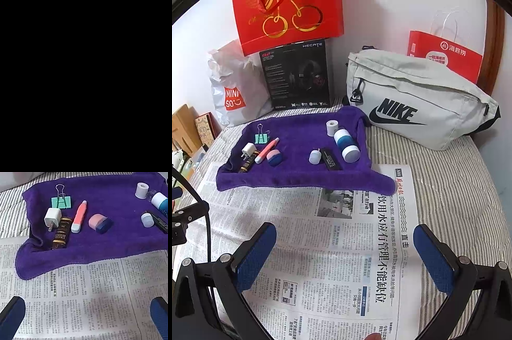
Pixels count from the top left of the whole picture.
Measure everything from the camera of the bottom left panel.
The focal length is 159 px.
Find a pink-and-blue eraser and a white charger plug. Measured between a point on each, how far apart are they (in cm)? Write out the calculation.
Pink-and-blue eraser: pixel (100, 223), depth ≈ 28.8 cm
White charger plug: pixel (52, 217), depth ≈ 28.5 cm
Offset in the image plane ≈ 8.9 cm
Depth offset = 28.8 - 28.5 = 0.3 cm
Total distance = sqrt(offset in the image plane^2 + depth offset^2) = sqrt(8.9^2 + 0.3^2) = 8.9 cm
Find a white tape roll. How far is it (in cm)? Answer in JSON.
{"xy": [141, 190], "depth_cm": 34.4}
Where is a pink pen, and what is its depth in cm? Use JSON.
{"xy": [79, 215], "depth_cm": 30.7}
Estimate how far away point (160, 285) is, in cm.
24.4
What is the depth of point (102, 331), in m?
0.205
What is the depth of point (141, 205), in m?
0.346
